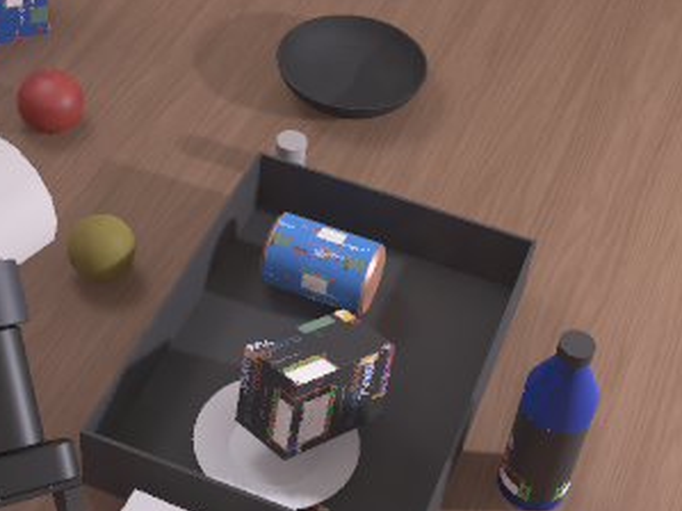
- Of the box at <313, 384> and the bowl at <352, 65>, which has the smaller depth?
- The box
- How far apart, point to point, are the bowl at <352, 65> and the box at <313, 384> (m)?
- 0.60 m
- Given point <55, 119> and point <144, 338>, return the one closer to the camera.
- Point <144, 338>
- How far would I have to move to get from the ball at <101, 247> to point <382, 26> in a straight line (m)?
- 0.50 m
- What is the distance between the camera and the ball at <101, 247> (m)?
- 1.40 m
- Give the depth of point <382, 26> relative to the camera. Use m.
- 1.72 m
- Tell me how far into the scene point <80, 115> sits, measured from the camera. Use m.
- 1.58 m
